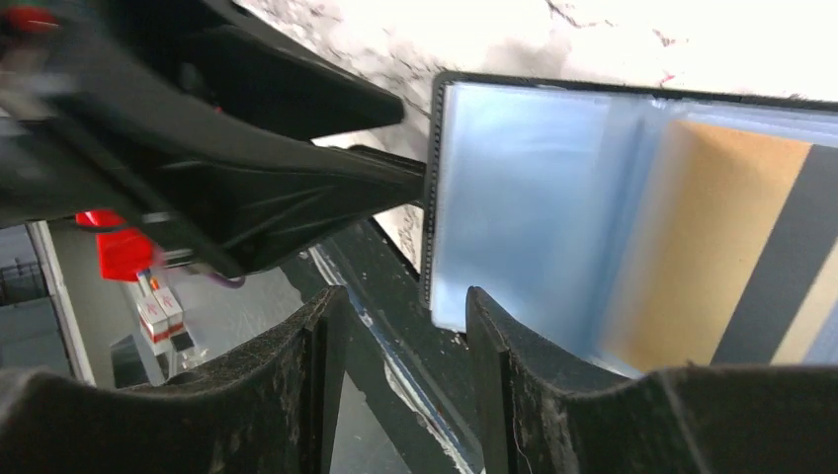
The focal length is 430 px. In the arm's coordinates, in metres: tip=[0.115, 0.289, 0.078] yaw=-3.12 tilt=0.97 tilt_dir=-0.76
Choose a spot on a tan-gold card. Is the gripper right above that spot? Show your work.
Tan-gold card: pixel (721, 257)
Where the gripper would land: (461, 273)
Offset right in the picture ≈ 0.078 m
Offset up in the picture ≈ 0.016 m
Picture right, in the arm's axes = (cos(yaw), sin(yaw)) = (cos(-3.12), sin(-3.12)) = (-1.000, -0.022)
Picture up, in the arm's axes = (-sin(yaw), cos(yaw)) = (0.022, -1.000)
Move = offset right × picture right + offset up × picture up = 0.078 × (-1.000, -0.022) + 0.016 × (0.022, -1.000) = (-0.078, -0.018) m
Target = tip + move = (0.115, 0.289) + (-0.078, -0.018) = (0.037, 0.271) m
Length of the move = √((-0.078)² + (-0.018)²) = 0.080 m
Lined up (within 0.02 m)? 0.080 ≥ 0.02, so no
